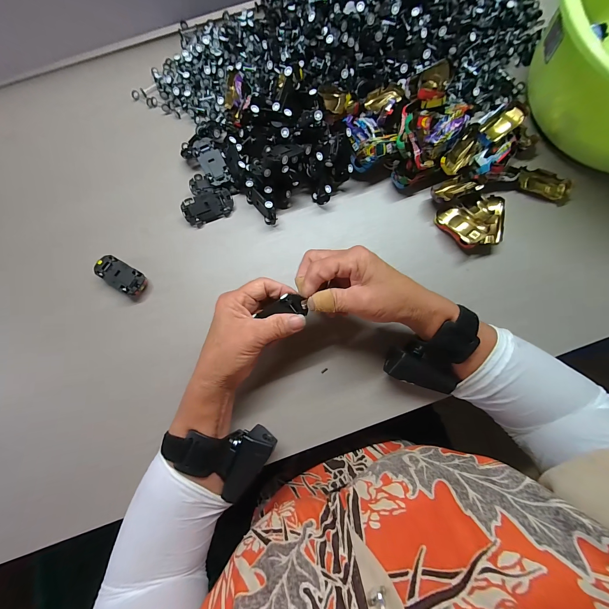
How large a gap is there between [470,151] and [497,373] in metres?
0.281

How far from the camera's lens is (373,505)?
22.5 cm

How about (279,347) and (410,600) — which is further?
(279,347)

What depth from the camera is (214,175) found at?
34.8 centimetres

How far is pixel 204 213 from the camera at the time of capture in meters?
0.350

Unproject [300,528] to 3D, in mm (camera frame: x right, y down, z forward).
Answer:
(-4, 191, 232)

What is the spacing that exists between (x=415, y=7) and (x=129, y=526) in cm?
66.6

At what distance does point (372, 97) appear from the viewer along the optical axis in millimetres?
368

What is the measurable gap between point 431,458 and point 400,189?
1.036 ft

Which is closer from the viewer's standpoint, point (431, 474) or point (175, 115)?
point (431, 474)

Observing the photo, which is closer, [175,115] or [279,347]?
[279,347]

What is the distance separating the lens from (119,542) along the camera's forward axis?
9.69 inches

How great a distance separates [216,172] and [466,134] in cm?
32.1

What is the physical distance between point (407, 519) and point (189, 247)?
1.187 feet

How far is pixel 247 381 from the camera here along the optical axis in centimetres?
31.3

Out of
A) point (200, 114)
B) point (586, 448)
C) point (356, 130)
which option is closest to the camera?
point (586, 448)

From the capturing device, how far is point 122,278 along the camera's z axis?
1.071 ft

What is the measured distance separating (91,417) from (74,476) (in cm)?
7.1

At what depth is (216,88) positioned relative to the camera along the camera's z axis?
38.5 cm

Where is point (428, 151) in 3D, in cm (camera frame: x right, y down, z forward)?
(15.5, -19.1, 33.8)

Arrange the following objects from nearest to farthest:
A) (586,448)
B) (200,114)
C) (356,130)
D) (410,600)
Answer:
1. (410,600)
2. (586,448)
3. (356,130)
4. (200,114)

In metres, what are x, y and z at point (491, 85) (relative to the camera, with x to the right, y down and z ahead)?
(0.267, -0.313, 0.387)

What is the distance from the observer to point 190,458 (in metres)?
0.245
